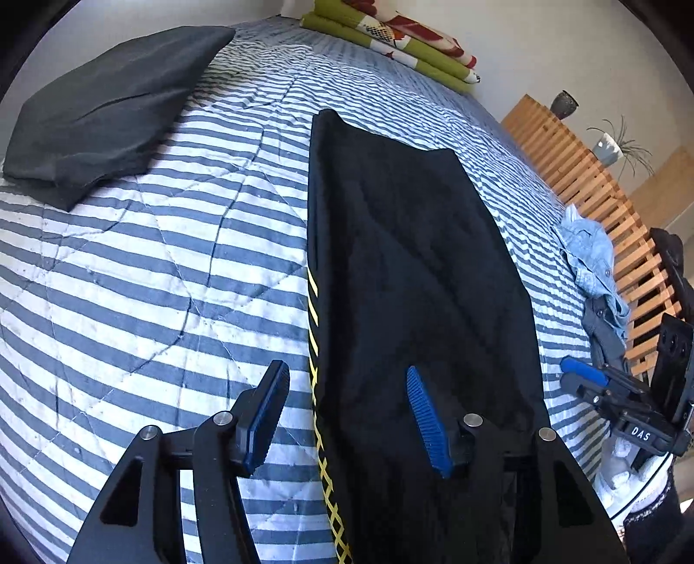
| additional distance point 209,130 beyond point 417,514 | 8.9 centimetres. |
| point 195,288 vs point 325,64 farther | Point 325,64. |
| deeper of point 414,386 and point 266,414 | Point 414,386. |
